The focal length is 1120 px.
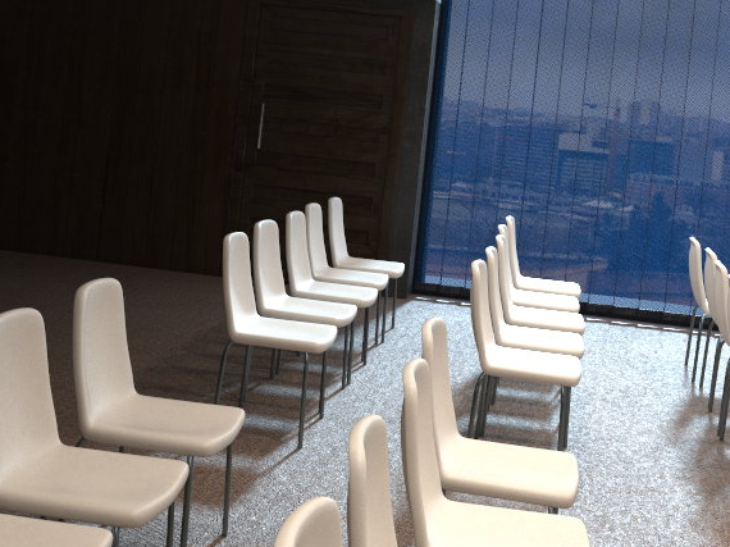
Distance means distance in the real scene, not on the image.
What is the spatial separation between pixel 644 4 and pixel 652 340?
2.69 meters

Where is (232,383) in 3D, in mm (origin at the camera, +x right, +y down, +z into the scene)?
(-710, 578, 6289)

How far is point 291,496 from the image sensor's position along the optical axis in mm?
4696

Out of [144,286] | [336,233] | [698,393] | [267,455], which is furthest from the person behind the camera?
[144,286]

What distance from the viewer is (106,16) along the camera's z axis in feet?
31.0

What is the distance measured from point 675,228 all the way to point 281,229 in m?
3.25

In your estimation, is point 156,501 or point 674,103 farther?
point 674,103

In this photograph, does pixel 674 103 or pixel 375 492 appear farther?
pixel 674 103

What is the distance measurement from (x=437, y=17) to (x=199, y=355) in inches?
149

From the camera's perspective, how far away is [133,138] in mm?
9542

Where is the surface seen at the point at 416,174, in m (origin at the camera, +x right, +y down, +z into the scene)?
(0.42, -0.81, 9.17)

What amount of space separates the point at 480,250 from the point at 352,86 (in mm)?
1728

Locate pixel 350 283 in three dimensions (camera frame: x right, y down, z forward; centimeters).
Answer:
(-9, 5, 706)

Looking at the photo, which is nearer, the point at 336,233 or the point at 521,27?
the point at 336,233

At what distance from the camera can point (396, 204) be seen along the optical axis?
30.3 ft

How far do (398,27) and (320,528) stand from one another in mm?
7376

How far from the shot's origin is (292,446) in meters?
5.32

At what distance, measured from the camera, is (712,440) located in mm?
6030

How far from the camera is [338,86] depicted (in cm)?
920

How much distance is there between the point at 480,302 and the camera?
5.44 metres

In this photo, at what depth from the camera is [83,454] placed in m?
3.53

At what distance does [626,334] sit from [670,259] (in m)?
0.85

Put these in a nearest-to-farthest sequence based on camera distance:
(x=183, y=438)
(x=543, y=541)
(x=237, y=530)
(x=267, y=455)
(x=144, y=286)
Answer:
(x=543, y=541)
(x=183, y=438)
(x=237, y=530)
(x=267, y=455)
(x=144, y=286)
